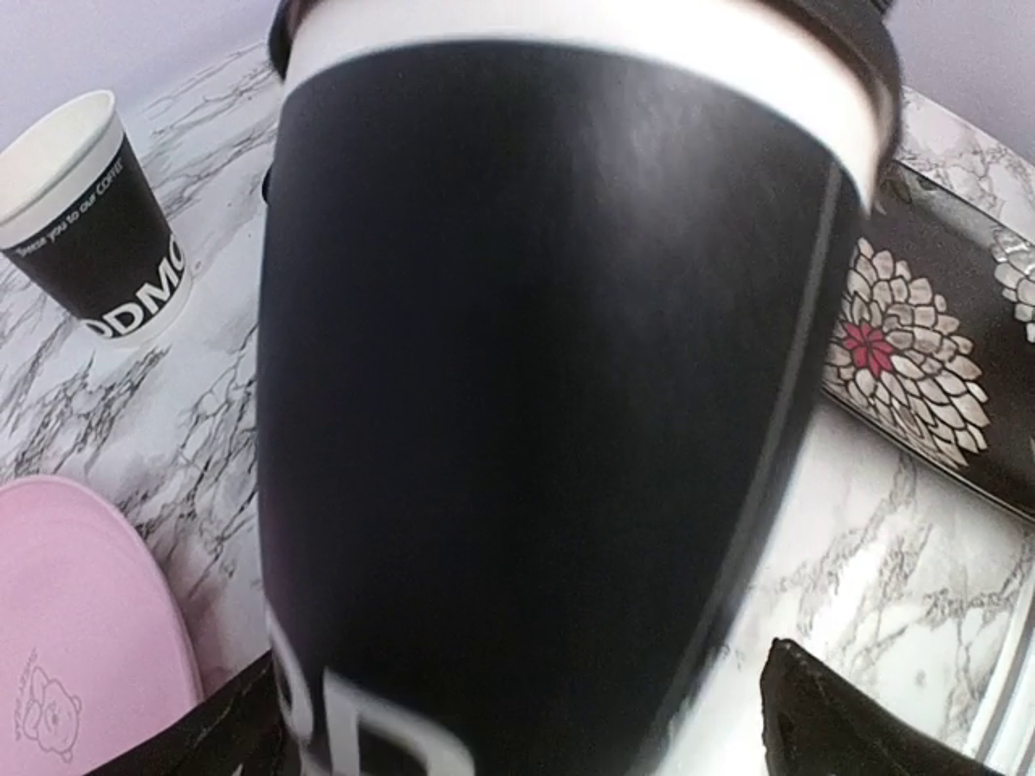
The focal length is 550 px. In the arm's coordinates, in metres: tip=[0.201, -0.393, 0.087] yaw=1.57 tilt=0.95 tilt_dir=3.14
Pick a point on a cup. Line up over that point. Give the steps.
Cup: pixel (84, 227)
Where the gripper would land: (533, 684)
Error right in the picture ≈ -0.180 m
Error up in the picture ≈ 0.145 m
Picture right, in the arm's axes = (cos(yaw), sin(yaw)) = (cos(1.57), sin(1.57)) = (0.001, 1.000)
Picture up, in the arm's axes = (-sin(yaw), cos(yaw)) = (-1.000, 0.001)
Move = error right × picture right + error up × picture up = -0.180 × (0.001, 1.000) + 0.145 × (-1.000, 0.001) = (-0.145, -0.180) m
Goal = tip + move = (0.201, -0.393) + (-0.145, -0.180) = (0.056, -0.573) m
Length of the move = √((-0.145)² + (-0.180)²) = 0.231 m
Lined up already (within 0.02 m)? 0.231 ≥ 0.02, so no
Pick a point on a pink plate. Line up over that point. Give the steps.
Pink plate: pixel (99, 671)
Where the gripper would land: (533, 684)
Error right in the picture ≈ -0.171 m
Error up in the picture ≈ -0.016 m (measured in the arm's xy plane; from this camera angle, the point appears above the landing spot)
Picture right, in the arm's axes = (cos(yaw), sin(yaw)) = (cos(1.57), sin(1.57)) = (0.001, 1.000)
Picture up, in the arm's axes = (-sin(yaw), cos(yaw)) = (-1.000, 0.001)
Move = error right × picture right + error up × picture up = -0.171 × (0.001, 1.000) + (-0.016) × (-1.000, 0.001) = (0.016, -0.171) m
Goal = tip + move = (0.201, -0.393) + (0.016, -0.171) = (0.217, -0.564) m
Length of the move = √(0.016² + (-0.171)²) = 0.172 m
Lined up already (within 0.02 m)? 0.172 ≥ 0.02, so no
